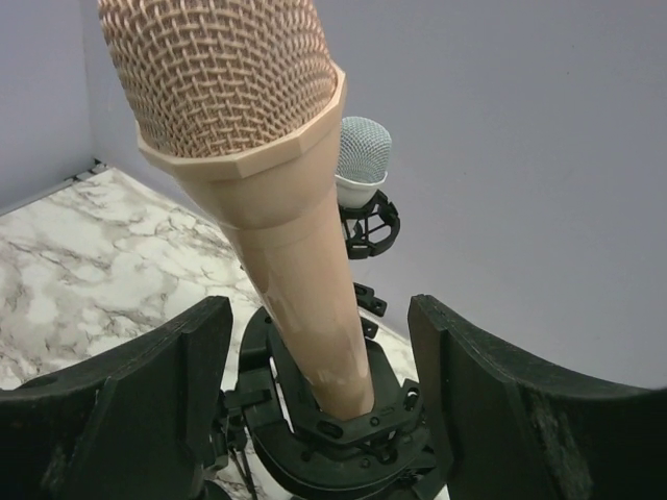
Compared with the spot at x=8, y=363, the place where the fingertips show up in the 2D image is higher.
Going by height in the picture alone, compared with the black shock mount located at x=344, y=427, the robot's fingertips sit higher.
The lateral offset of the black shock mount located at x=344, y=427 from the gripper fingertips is 9 millimetres to the right.
